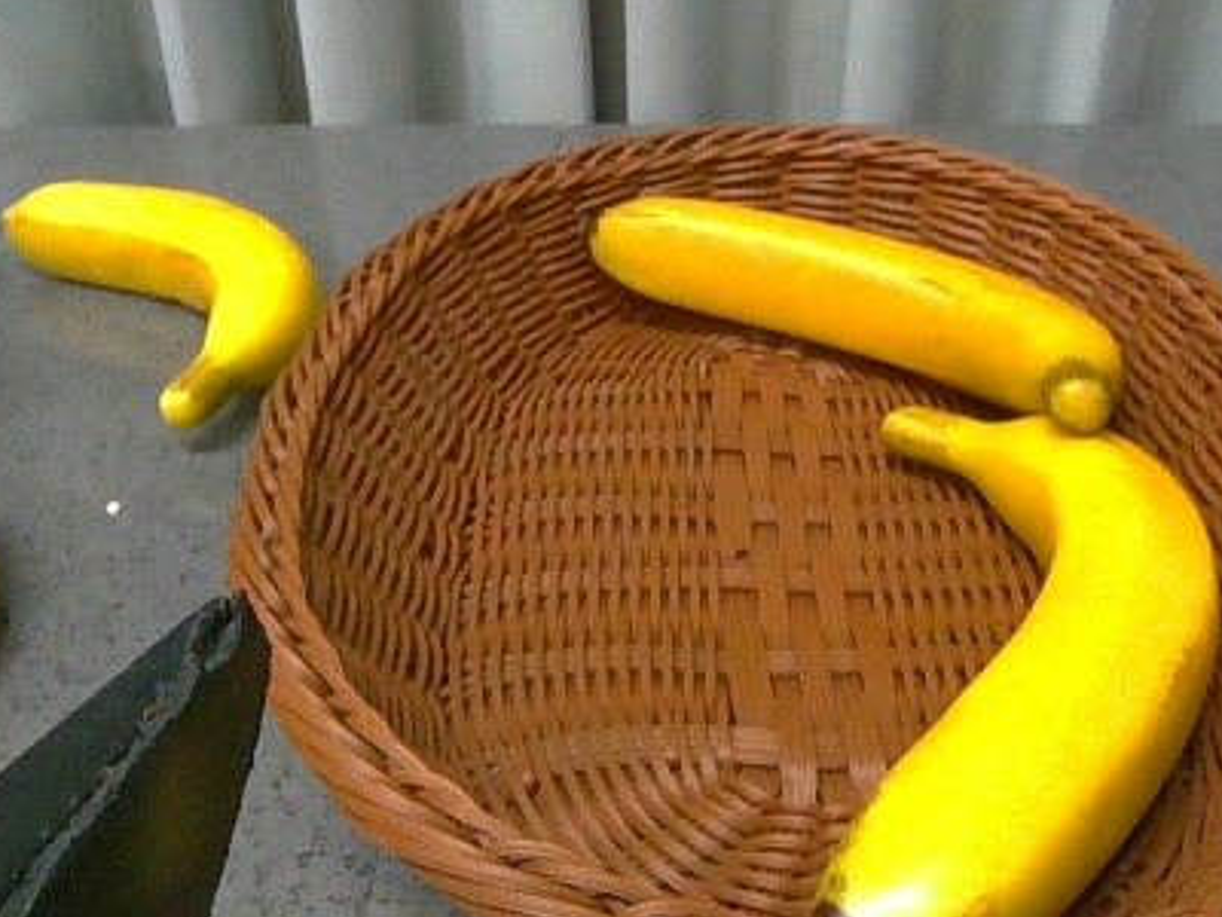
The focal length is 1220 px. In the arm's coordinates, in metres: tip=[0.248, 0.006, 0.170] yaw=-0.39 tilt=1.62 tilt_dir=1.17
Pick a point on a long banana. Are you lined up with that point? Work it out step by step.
Long banana: at (914, 307)
Where the gripper would land if lowered straight down: below the picture
Error right in the picture ≈ 0.080 m
Error up in the picture ≈ 0.259 m
Picture right, in the arm's axes = (cos(yaw), sin(yaw)) = (cos(-0.39), sin(-0.39)) = (0.925, -0.380)
Picture up, in the arm's axes = (-sin(yaw), cos(yaw)) = (0.380, 0.925)
Move = error right * picture right + error up * picture up = 0.080 * (0.925, -0.380) + 0.259 * (0.380, 0.925) = (0.172, 0.209) m
New position = tip + move = (0.248, 0.006) + (0.172, 0.209) = (0.420, 0.215) m
Length of the move = sqrt(0.172^2 + 0.209^2) = 0.271 m
Lined up (within 0.02 m)? 0.271 >= 0.02, so no
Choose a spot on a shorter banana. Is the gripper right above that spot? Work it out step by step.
Shorter banana: at (181, 246)
Where the gripper would land if lowered straight down: below the picture
Error right in the picture ≈ -0.176 m
Error up in the picture ≈ 0.343 m
Picture right, in the arm's axes = (cos(yaw), sin(yaw)) = (cos(-0.39), sin(-0.39)) = (0.925, -0.380)
Picture up, in the arm's axes = (-sin(yaw), cos(yaw)) = (0.380, 0.925)
Move = error right * picture right + error up * picture up = -0.176 * (0.925, -0.380) + 0.343 * (0.380, 0.925) = (-0.032, 0.384) m
New position = tip + move = (0.248, 0.006) + (-0.032, 0.384) = (0.216, 0.390) m
Length of the move = sqrt((-0.032)^2 + 0.384^2) = 0.385 m
Lined up (within 0.02 m)? 0.385 >= 0.02, so no
